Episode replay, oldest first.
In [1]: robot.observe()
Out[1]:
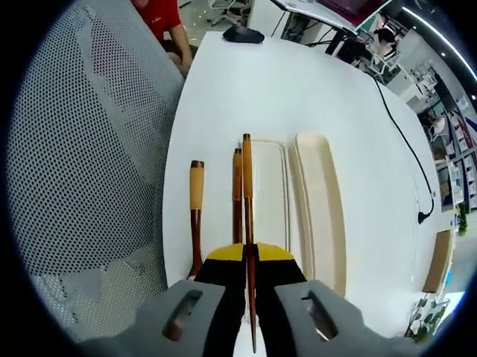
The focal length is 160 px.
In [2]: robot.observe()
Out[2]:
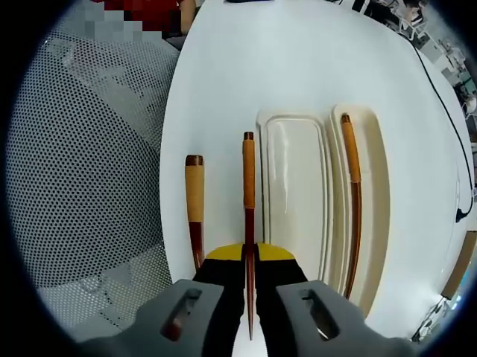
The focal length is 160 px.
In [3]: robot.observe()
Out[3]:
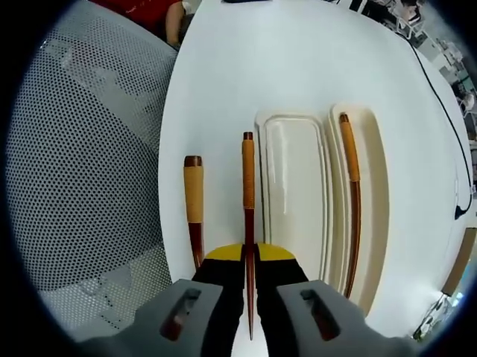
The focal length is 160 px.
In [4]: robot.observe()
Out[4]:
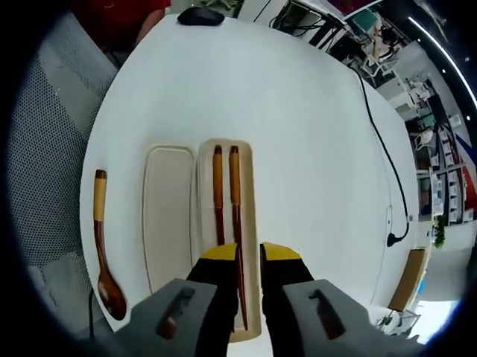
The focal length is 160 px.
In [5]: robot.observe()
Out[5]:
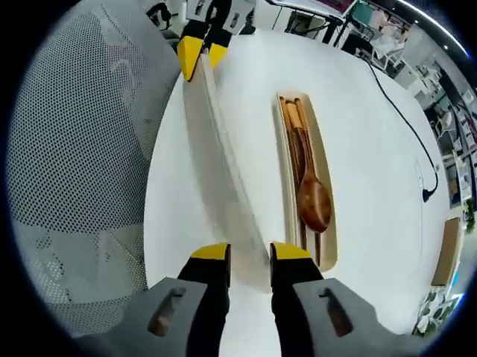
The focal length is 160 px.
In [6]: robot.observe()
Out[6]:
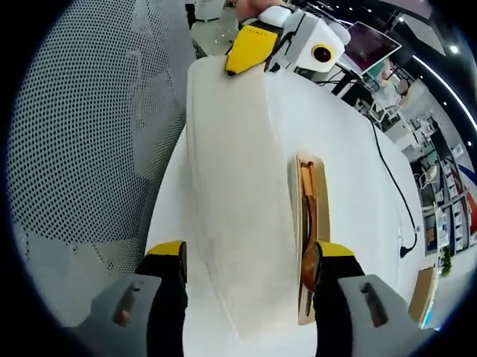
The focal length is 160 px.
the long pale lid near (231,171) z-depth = 9.2 centimetres.
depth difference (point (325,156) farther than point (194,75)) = 18.5 centimetres.
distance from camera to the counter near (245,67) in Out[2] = 14.1 centimetres.
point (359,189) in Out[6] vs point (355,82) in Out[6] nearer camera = Point (359,189) in Out[6].
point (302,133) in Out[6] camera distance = 28.1 centimetres.
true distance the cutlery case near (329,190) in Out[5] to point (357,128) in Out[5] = 16.4 centimetres.
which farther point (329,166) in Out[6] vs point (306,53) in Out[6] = Point (329,166) in Out[6].
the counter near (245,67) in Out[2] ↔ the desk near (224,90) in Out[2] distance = 3.8 centimetres.
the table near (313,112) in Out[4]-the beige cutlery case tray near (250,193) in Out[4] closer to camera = The beige cutlery case tray.
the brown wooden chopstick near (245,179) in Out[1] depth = 13.8 centimetres.
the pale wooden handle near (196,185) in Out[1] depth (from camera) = 16.6 centimetres.
